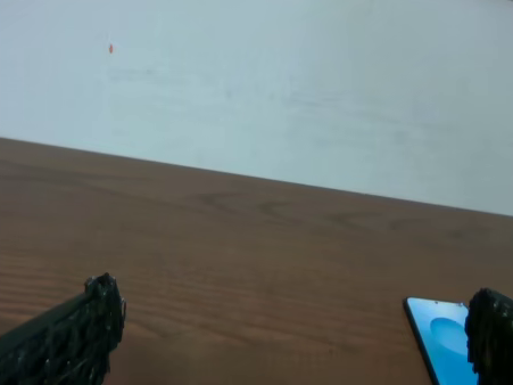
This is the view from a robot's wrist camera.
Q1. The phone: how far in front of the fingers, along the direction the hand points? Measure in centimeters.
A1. approximately 21.8 centimeters

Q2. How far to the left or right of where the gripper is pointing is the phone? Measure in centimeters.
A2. right by 15.2 centimeters

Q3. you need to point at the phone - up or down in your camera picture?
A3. down

